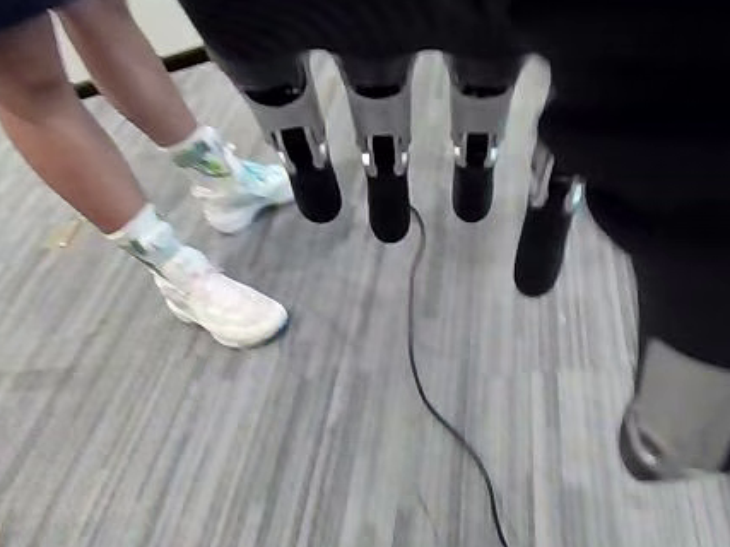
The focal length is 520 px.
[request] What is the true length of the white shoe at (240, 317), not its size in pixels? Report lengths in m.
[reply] 0.219 m
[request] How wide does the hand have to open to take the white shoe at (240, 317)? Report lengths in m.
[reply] 0.091 m
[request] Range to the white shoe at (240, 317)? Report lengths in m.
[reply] 0.859 m
